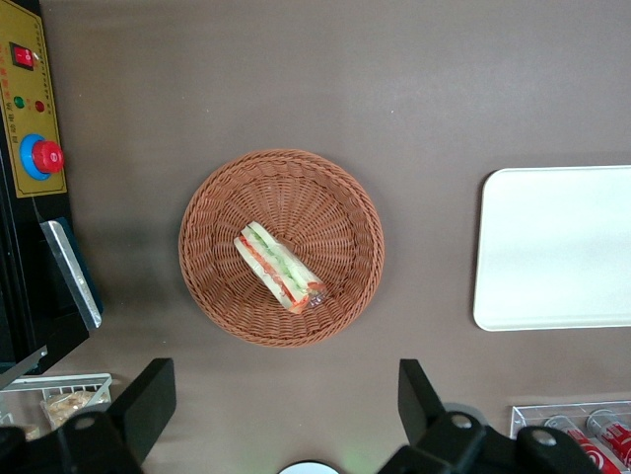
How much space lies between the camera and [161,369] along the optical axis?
0.445 ft

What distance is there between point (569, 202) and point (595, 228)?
64mm

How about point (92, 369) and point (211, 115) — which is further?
point (92, 369)

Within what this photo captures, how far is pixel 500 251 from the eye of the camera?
60.4cm

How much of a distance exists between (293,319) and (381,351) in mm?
164

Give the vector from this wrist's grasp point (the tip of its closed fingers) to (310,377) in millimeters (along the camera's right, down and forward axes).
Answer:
(-2, 181, 495)

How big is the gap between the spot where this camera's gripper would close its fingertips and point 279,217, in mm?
421

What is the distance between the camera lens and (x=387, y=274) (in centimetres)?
61.4

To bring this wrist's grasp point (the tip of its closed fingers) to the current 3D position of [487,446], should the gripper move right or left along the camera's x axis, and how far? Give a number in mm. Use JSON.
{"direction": "right", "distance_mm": 57}

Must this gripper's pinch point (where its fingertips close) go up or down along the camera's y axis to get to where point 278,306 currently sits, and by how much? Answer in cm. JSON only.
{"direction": "down", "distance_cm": 5.0}

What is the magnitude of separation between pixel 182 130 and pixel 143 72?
94 mm

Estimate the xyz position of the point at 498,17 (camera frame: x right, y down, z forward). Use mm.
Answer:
(250, -311, 526)

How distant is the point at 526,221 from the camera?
59.3cm

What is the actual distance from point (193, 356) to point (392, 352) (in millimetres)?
338

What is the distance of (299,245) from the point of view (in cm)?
58.3

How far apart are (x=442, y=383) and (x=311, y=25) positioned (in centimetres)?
60.7

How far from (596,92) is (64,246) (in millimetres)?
766

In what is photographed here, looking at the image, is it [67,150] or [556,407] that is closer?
[67,150]

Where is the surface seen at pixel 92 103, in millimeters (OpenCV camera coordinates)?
(-325, -200, 546)

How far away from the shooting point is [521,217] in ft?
1.942

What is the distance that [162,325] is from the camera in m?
0.631

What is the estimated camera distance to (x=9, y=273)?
44.3cm

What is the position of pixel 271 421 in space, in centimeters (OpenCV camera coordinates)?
(-8.3, 31.8, 67.8)

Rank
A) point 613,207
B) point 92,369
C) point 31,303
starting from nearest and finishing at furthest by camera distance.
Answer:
point 31,303 → point 613,207 → point 92,369

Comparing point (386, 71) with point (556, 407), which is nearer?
point (386, 71)

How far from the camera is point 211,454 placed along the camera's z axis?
69.4 centimetres

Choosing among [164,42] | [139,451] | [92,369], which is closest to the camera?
[139,451]
